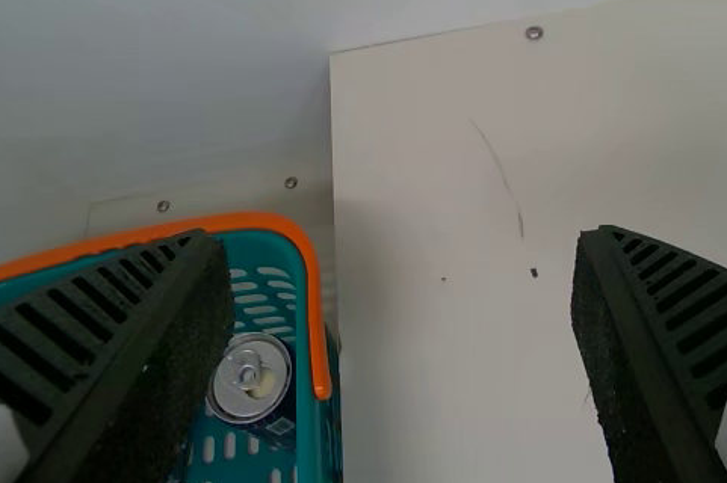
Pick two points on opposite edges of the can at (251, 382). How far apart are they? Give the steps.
Physical size ~ 5.8 cm
Endpoints: (251, 332), (251, 433)
Size in the image = 433 - 332 = 101 px
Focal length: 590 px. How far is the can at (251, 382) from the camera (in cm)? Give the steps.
Distance from the camera = focal length * physical size / size in the image = 590 * 5.8 / 101 = 33.9 cm
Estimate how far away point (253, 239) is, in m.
0.36
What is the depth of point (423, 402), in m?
0.34
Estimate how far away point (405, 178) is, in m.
0.42
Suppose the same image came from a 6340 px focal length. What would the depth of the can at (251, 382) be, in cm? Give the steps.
Distance from the camera = focal length * physical size / size in the image = 6340 * 5.8 / 101 = 364.1 cm
